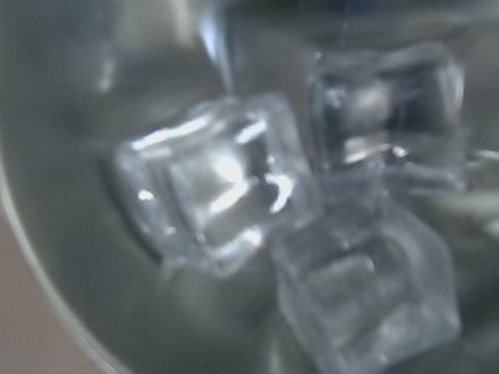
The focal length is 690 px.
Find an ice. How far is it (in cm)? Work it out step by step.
Pixel: (216, 181)
Endpoints: (138, 228), (300, 147)
Size in pixels = √((300 - 138)² + (228 - 147)²) = 181 px
True size ≈ 3.9 cm
Depth = focal length · true size / size in pixels = 690 · 3.9 / 181 = 14.9 cm
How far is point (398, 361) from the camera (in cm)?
12.0
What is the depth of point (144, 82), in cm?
15.5
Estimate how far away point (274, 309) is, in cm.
12.8
